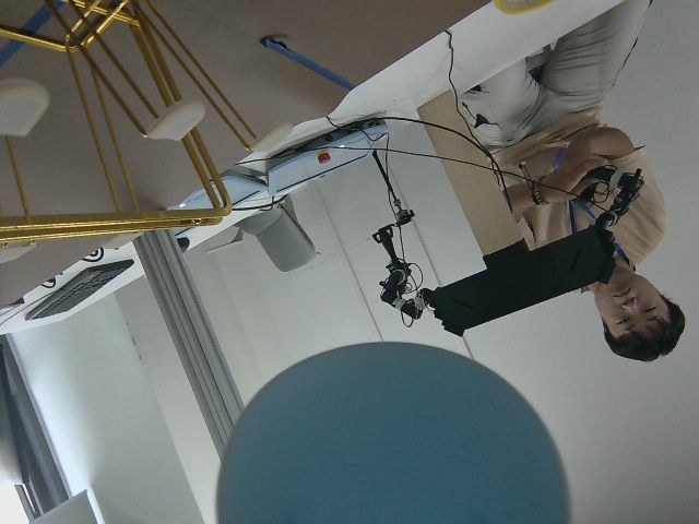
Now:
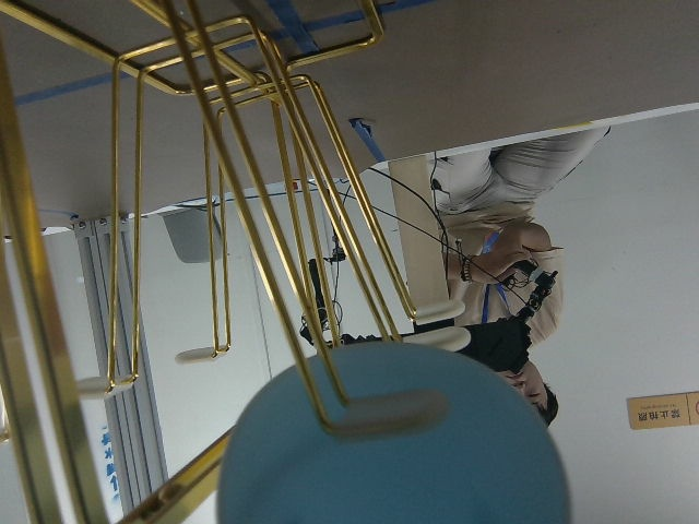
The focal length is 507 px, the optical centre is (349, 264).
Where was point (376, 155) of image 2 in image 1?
[341, 83]
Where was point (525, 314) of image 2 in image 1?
[604, 220]
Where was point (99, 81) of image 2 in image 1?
[7, 56]
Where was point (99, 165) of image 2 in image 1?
[88, 153]
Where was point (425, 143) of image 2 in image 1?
[380, 51]
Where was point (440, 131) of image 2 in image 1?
[374, 31]
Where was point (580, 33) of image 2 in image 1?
out of view
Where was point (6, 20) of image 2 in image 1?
out of view
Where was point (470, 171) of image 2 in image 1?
[511, 93]
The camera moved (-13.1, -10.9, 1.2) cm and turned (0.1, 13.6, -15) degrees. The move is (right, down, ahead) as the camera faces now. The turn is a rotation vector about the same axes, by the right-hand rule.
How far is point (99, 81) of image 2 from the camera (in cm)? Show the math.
Match in image 1: (7, 56)
Lens distortion: small
With the camera's turn undone = (7, 56) rotated by (-0.1, -13.6, 15) degrees = (-116, -102)
Disparity in x = -116 - 99 = -215 px
Pixels from centre = -116 - 349 = -465 px
Depth = (focal length * move right - pixels from centre * move ahead) / disparity = (507 * (-13.1) - (-465) * 1.2) / (-215) = (-6641.7 - (-558)) / (-215) = -6083.7 / (-215) = 28.3 cm
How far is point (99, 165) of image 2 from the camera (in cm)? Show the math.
Match in image 1: (88, 153)
Lens distortion: small
With the camera's turn undone = (88, 153) rotated by (-0.1, -13.6, 15) degrees = (-40, 44)
Disparity in x = -40 - 99 = -139 px
Pixels from centre = -40 - 349 = -389 px
Depth = (focal length * move right - pixels from centre * move ahead) / disparity = (507 * (-13.1) - (-389) * 1.2) / (-139) = (-6641.7 - (-466.8)) / (-139) = -6174.9 / (-139) = 44.4 cm
